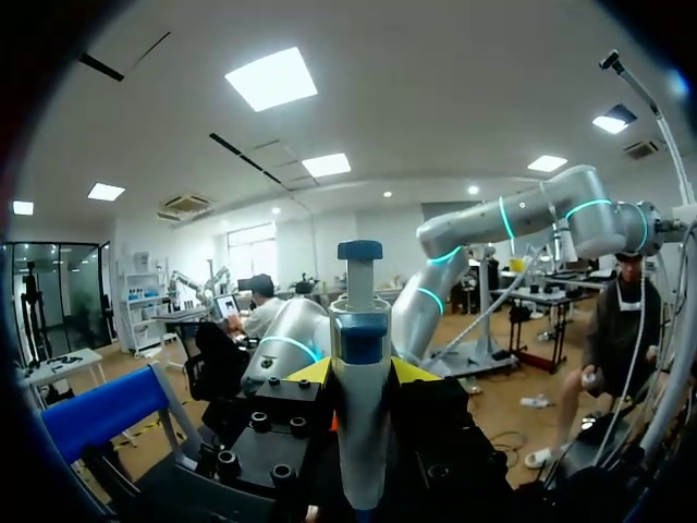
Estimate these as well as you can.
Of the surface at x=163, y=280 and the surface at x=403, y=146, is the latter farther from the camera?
no

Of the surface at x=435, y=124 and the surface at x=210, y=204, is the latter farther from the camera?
yes

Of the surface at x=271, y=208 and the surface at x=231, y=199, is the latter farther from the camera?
no

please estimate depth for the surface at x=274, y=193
about 3.79 metres

